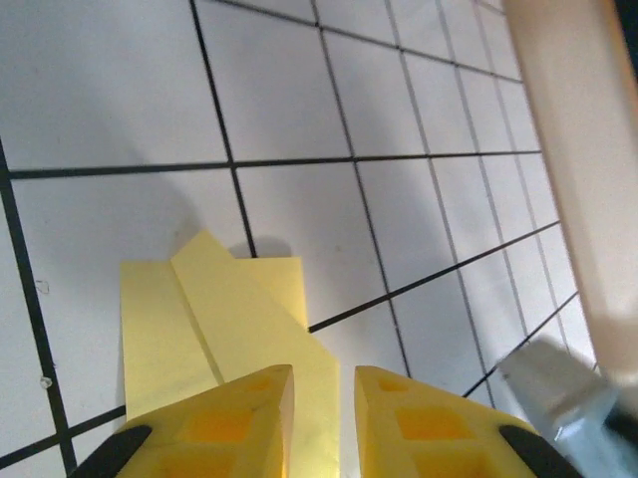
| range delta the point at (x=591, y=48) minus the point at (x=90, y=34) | 14.3 in |
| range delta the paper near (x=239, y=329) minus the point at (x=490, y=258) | -7.5 in |
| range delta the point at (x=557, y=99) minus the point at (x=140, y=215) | 15.6 in |
